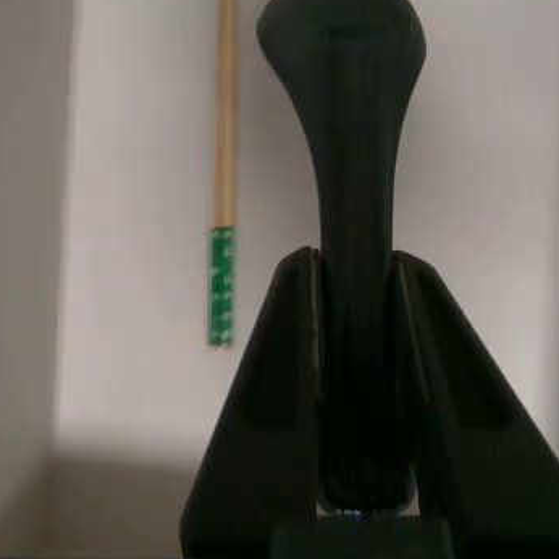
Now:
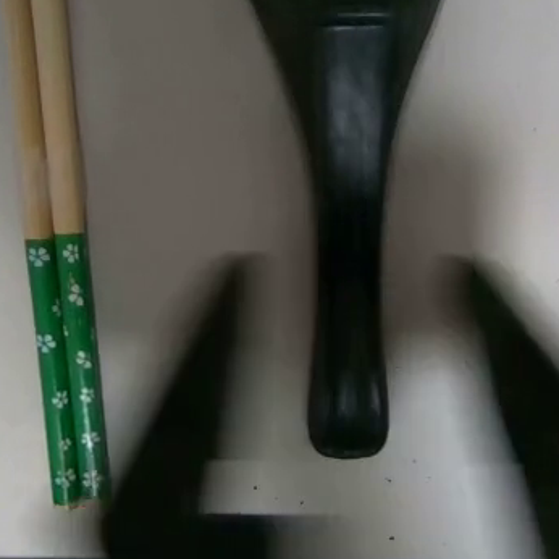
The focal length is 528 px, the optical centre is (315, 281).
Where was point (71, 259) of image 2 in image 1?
[228, 236]
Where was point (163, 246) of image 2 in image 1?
[264, 240]
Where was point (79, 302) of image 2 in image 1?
[226, 262]
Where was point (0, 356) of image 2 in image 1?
[186, 289]
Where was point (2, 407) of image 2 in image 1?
[183, 314]
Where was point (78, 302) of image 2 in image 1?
[225, 262]
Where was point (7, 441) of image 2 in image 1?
[183, 331]
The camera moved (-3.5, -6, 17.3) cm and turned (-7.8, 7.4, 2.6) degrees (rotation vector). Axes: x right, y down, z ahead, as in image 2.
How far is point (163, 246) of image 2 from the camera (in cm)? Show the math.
In image 1: (264, 240)
Lens distortion: small
Without the rotation = (264, 240) rotated by (7.8, -7.4, -2.6) degrees = (188, 169)
Shift in y = 169 - 246 = -77 px
Pixels from centre = 169 - 281 = -112 px
Depth = (focal length · move down - pixels from centre · move ahead) / shift = (528 · (-6) - (-112) · 17.3) / (-77) = (-3168 - (-1937.6)) / (-77) = -1230.4 / (-77) = 16.0 cm
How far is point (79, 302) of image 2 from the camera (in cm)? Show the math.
In image 1: (226, 262)
Lens distortion: small
Without the rotation = (226, 262) rotated by (7.8, -7.4, -2.6) degrees = (150, 193)
Shift in y = 193 - 302 = -109 px
Pixels from centre = 193 - 281 = -88 px
Depth = (focal length · move down - pixels from centre · move ahead) / shift = (528 · (-6) - (-88) · 17.3) / (-109) = (-3168 - (-1522.4)) / (-109) = -1645.6 / (-109) = 15.1 cm
